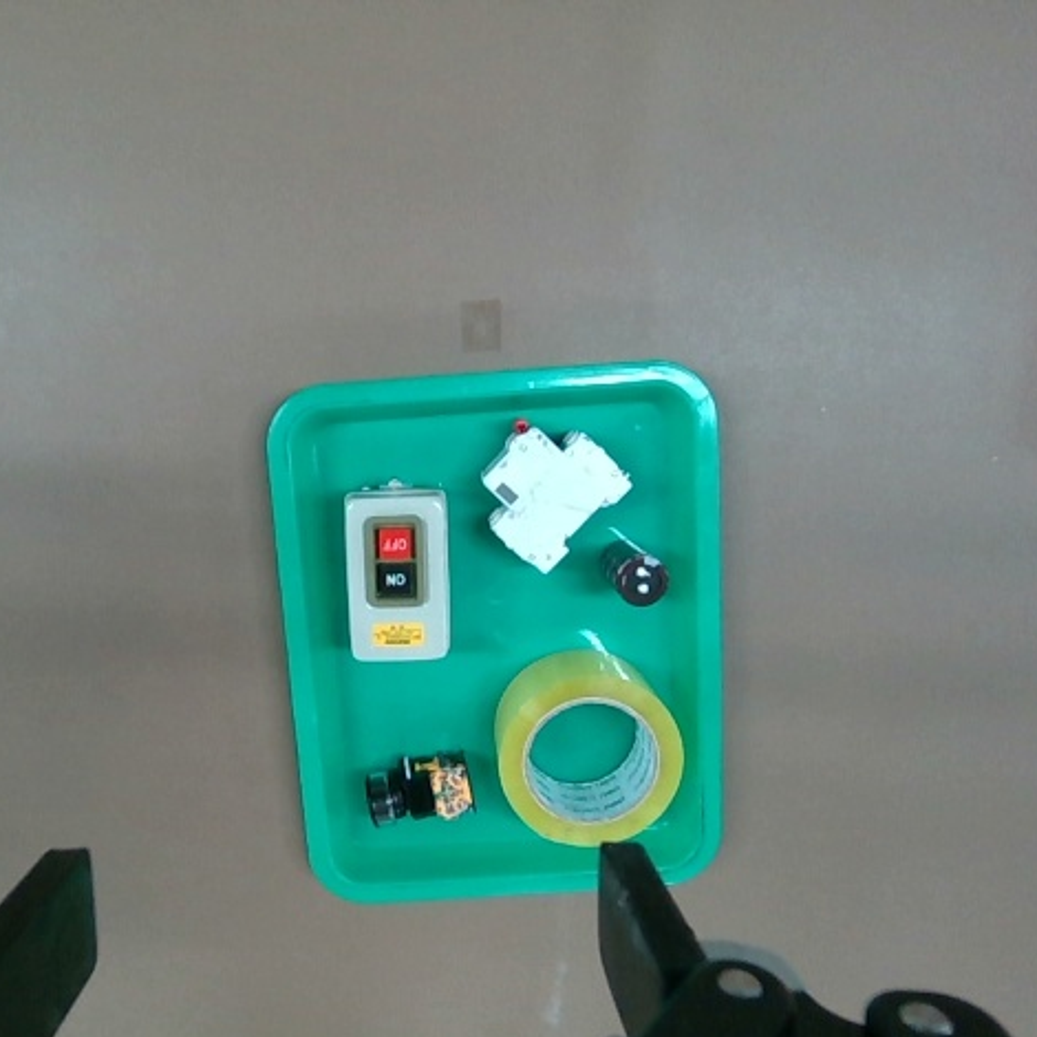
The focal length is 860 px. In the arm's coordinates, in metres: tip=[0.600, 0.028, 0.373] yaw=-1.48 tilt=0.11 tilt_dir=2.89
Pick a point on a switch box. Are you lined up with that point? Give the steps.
Switch box: at (393, 528)
Where the gripper would land: (406, 540)
Error right in the image ≈ -0.006 m
Error up in the image ≈ 0.007 m
Image right, in the arm's axes = (cos(yaw), sin(yaw)) = (cos(-1.48), sin(-1.48)) = (0.091, -0.996)
Image up, in the arm's axes = (-sin(yaw), cos(yaw)) = (0.996, 0.091)
Move = error right × image right + error up × image up = -0.006 × (0.091, -0.996) + 0.007 × (0.996, 0.091) = (0.006, 0.007) m
Target = tip + move = (0.600, 0.028) + (0.006, 0.007) = (0.606, 0.035) m
Length of the move = √(0.006² + 0.007²) = 0.009 m
Lined up (within 0.02 m)? 0.009 < 0.02, so yes
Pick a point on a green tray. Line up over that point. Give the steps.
Green tray: at (420, 431)
Where the gripper would land: (406, 540)
Error right in the image ≈ 0.008 m
Error up in the image ≈ 0.058 m
Image right, in the arm's axes = (cos(yaw), sin(yaw)) = (cos(-1.48), sin(-1.48)) = (0.091, -0.996)
Image up, in the arm's axes = (-sin(yaw), cos(yaw)) = (0.996, 0.091)
Move = error right × image right + error up × image up = 0.008 × (0.091, -0.996) + 0.058 × (0.996, 0.091) = (0.058, -0.003) m
Target = tip + move = (0.600, 0.028) + (0.058, -0.003) = (0.658, 0.025) m
Length of the move = √(0.058² + (-0.003)²) = 0.058 m
Lined up to begin with (within 0.02 m)? 0.058 ≥ 0.02, so no
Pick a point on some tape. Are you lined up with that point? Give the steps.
Tape: at (610, 806)
Where the gripper would land: (406, 540)
Error right in the image ≈ 0.123 m
Error up in the image ≈ -0.173 m
Image right, in the arm's axes = (cos(yaw), sin(yaw)) = (cos(-1.48), sin(-1.48)) = (0.091, -0.996)
Image up, in the arm's axes = (-sin(yaw), cos(yaw)) = (0.996, 0.091)
Move = error right × image right + error up × image up = 0.123 × (0.091, -0.996) + (-0.173) × (0.996, 0.091) = (-0.161, -0.138) m
Target = tip + move = (0.600, 0.028) + (-0.161, -0.138) = (0.439, -0.110) m
Length of the move = √((-0.161)² + (-0.138)²) = 0.212 m
Lined up (within 0.02 m)? 0.212 ≥ 0.02, so no
